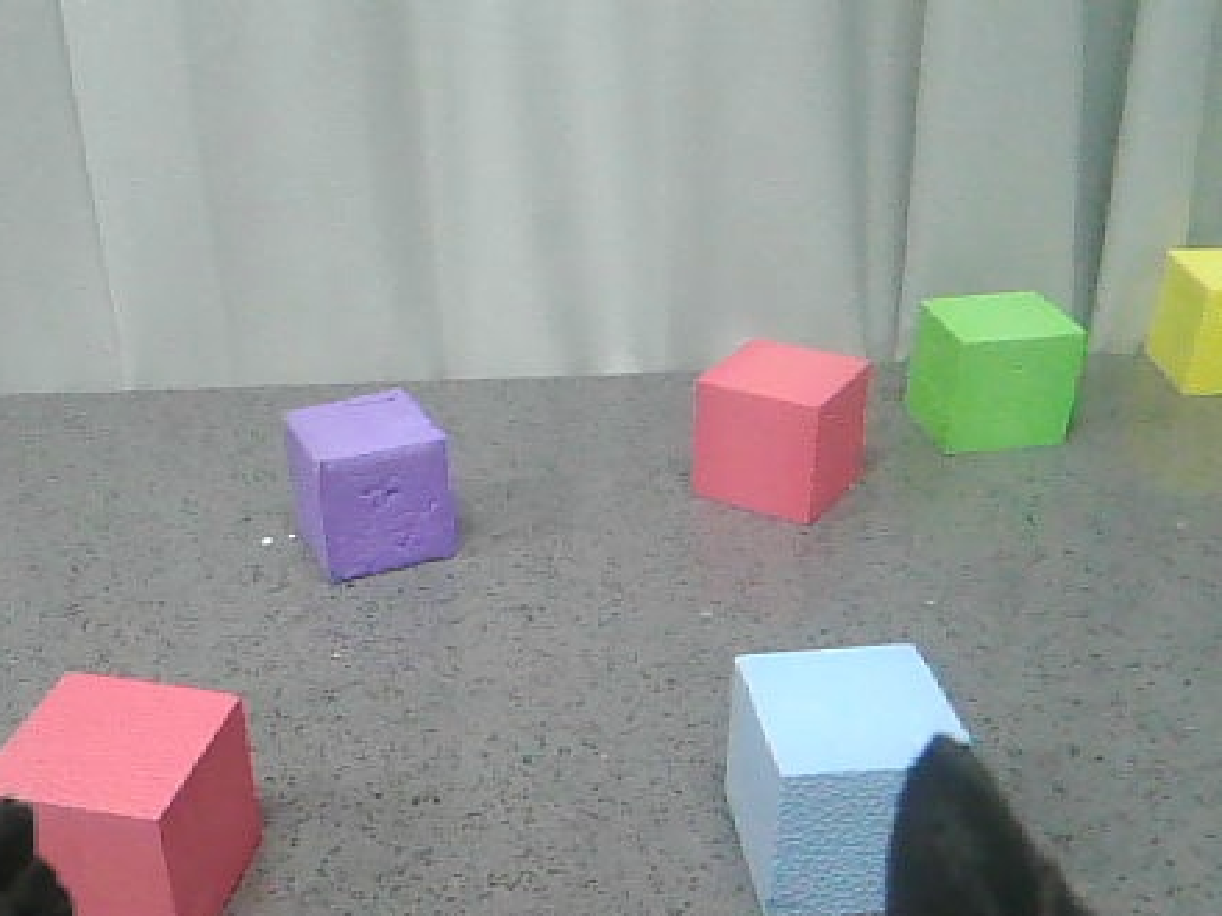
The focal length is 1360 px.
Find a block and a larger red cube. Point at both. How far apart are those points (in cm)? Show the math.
Block: at (129, 767), depth ~ 40.1 cm
Larger red cube: at (778, 410), depth ~ 60.7 cm
Gap across the image ~ 26.7 cm
Depth gap = 60.7 - 40.1 = 20.6 cm
Distance = sqrt(gap across the image**2 + depth gap**2) = sqrt(26.7**2 + 20.6**2) = 33.7 cm
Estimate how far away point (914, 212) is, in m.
0.732
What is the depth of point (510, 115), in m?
0.712
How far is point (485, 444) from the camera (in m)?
0.712
